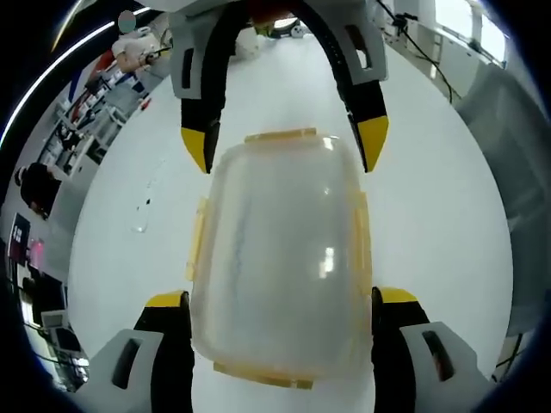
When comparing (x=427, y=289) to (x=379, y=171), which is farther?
(x=379, y=171)

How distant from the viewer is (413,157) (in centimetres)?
18.4

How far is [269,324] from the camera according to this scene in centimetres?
13.4

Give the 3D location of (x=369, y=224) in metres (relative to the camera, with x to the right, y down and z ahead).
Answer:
(0.090, 0.018, 0.167)

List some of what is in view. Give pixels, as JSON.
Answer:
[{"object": "round white table", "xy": [448, 214]}]

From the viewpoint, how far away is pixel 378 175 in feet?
0.61

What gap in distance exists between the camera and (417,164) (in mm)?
179

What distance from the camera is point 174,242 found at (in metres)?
0.21

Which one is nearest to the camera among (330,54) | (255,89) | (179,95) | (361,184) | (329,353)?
(330,54)

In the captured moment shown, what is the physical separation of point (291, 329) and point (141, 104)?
1086 mm

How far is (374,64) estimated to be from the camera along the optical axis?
6.4 centimetres

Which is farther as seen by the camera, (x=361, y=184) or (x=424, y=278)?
(x=361, y=184)

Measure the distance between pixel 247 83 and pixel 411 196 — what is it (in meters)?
0.40

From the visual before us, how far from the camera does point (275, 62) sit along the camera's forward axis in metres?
0.39

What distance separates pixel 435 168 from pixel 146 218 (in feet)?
1.44

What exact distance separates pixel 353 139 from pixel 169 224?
0.28 metres

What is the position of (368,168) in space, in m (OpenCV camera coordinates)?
(0.064, -0.028, 0.120)

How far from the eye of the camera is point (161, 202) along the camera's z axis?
25.3 cm
